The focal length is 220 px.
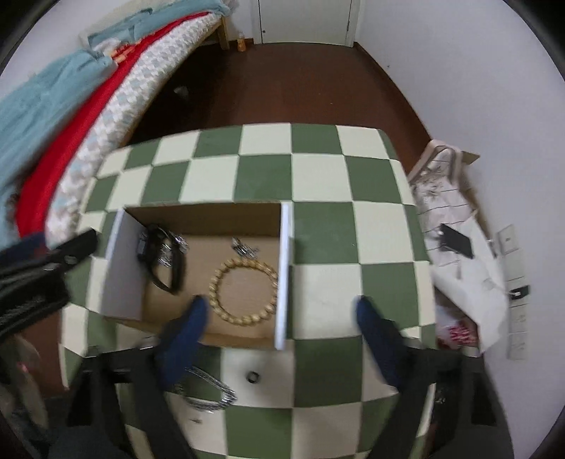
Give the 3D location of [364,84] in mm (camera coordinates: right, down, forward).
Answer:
(548, -1023, 1082)

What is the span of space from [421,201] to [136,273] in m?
0.67

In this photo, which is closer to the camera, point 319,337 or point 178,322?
point 178,322

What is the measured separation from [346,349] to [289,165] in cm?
23.7

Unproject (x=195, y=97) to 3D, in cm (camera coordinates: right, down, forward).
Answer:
(-51.4, -85.7, 103.6)

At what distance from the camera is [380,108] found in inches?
38.65

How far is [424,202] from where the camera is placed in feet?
1.70

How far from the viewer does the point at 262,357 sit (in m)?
0.20

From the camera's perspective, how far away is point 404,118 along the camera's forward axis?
0.96 m

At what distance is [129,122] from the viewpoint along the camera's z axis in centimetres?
41.4

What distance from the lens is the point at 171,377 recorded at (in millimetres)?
67

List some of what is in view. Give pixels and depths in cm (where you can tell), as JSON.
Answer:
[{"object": "black watch", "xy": [166, 279], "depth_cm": 22.8}, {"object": "beige bead bracelet", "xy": [244, 320]}, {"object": "silver chain", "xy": [211, 391]}, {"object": "green-and-cream checkered table", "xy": [317, 176], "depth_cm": 27.4}, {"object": "small dark ring", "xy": [254, 377]}, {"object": "open cardboard box", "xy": [197, 211], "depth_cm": 19.7}]

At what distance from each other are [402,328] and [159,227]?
0.30m

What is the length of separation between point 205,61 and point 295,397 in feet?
6.83

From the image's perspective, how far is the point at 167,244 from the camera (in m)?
0.24

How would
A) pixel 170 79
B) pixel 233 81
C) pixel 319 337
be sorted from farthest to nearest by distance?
pixel 170 79
pixel 233 81
pixel 319 337

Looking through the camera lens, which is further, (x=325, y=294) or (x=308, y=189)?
(x=308, y=189)

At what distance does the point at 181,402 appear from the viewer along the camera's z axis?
0.18m
